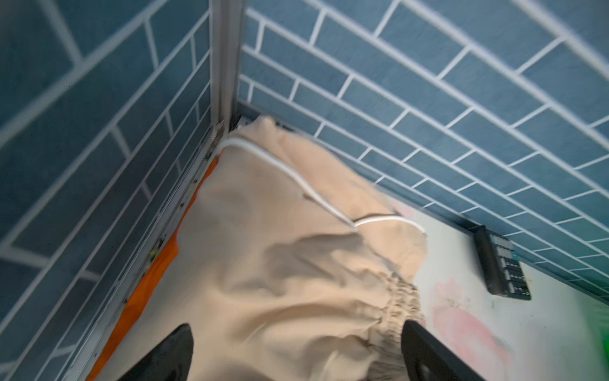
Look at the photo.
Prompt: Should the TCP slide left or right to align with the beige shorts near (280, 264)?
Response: left

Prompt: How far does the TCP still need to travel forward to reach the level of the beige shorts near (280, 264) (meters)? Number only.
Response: 0.094

